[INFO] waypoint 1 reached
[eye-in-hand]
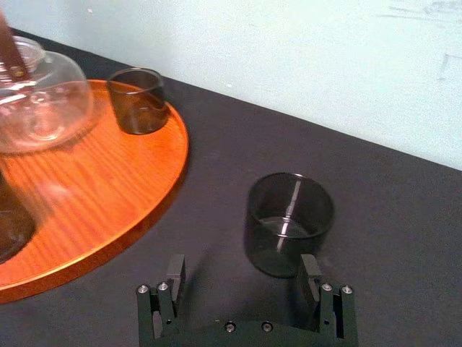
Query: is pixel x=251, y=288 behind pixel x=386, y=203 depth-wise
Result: no
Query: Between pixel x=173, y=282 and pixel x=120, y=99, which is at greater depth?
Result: pixel x=120, y=99
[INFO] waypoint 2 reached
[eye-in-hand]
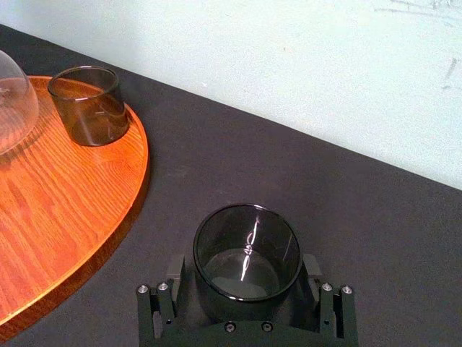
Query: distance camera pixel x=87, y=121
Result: 11.0 inches
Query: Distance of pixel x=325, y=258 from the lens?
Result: 9.1 inches
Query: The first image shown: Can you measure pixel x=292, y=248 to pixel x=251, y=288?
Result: 2.1 inches
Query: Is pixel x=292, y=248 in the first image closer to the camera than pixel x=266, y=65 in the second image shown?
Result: yes
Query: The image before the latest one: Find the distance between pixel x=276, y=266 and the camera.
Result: 8.5 inches
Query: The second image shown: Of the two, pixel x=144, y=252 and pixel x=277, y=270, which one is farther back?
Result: pixel x=144, y=252
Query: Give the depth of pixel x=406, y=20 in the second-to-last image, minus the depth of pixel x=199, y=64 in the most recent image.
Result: -3.4 inches
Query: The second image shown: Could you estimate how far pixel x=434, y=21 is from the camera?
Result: 9.2 inches
